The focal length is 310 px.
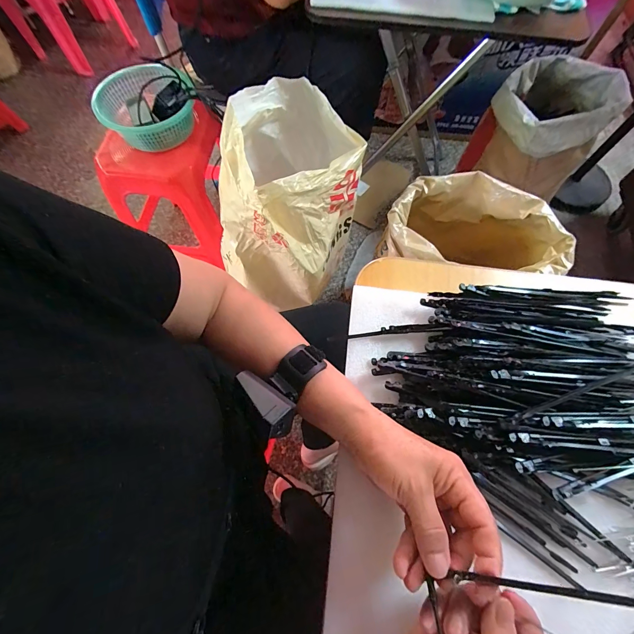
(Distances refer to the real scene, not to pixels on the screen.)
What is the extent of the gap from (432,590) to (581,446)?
0.595 ft

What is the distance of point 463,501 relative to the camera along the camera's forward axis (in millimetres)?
232

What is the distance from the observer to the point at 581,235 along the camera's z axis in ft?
4.38

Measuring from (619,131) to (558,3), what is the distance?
0.78 m

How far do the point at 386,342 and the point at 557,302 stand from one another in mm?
211

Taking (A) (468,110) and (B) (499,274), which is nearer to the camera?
(B) (499,274)

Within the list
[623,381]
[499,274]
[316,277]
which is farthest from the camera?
[316,277]

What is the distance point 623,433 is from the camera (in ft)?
0.92

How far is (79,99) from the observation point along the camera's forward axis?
160.0 centimetres

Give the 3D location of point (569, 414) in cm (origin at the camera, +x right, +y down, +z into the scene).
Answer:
(22.9, 8.8, 28.4)

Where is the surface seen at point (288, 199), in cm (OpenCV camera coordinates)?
(-5.4, -22.5, 59.9)

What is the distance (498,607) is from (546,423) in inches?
5.79

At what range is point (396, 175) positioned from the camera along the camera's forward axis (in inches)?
57.41

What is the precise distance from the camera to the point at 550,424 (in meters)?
0.28

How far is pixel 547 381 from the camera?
296 mm

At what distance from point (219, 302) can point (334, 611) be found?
30.1 centimetres

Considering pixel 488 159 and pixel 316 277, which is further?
pixel 488 159

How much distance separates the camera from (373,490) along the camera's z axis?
296 mm

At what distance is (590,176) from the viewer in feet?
4.19

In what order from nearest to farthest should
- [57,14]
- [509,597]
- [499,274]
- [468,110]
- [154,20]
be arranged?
[509,597], [499,274], [154,20], [468,110], [57,14]

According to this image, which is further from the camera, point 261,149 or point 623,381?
point 261,149

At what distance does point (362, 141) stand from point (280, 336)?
0.55 m

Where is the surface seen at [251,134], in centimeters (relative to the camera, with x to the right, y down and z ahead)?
(-15.9, -44.4, 76.0)
